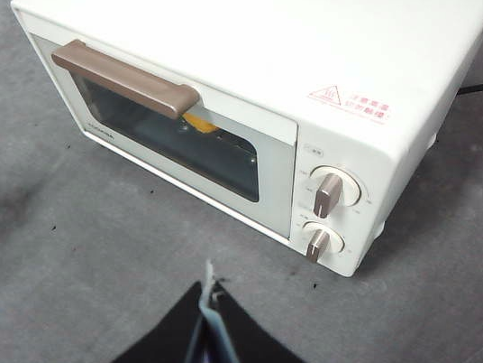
Can you estimate how wide the beige handle actually is?
A: 2.4 cm B: 1.1 cm
-> A
